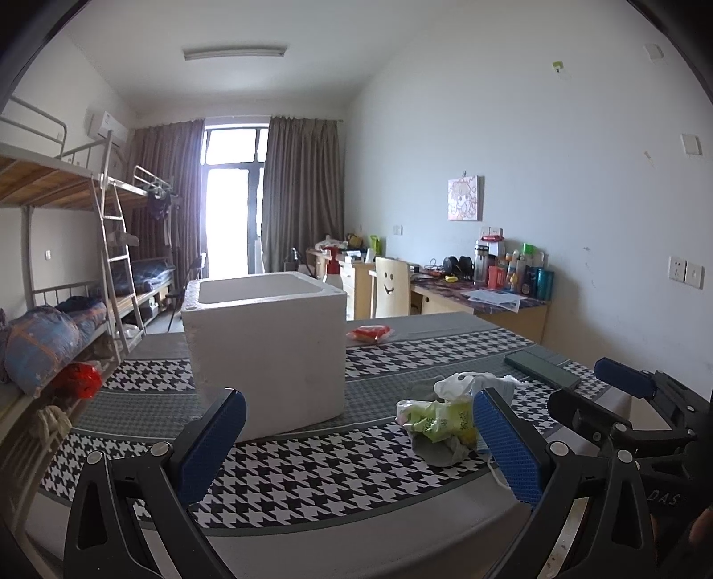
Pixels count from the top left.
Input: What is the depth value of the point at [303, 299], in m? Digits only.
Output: 0.27
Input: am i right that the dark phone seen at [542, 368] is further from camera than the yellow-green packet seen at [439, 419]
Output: yes
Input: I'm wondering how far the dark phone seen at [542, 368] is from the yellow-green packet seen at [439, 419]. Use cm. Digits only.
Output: 32
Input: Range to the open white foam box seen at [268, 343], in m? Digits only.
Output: 0.26
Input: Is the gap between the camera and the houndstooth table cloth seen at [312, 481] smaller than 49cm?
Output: yes
